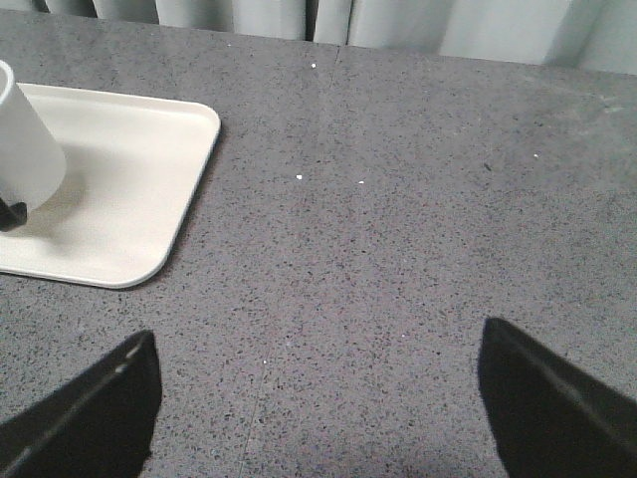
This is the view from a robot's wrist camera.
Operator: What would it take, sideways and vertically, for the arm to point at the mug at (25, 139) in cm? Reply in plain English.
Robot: Approximately 20.9 cm left and 0.7 cm up.
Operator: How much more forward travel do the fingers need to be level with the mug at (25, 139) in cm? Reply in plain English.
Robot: Around 24.8 cm to go.
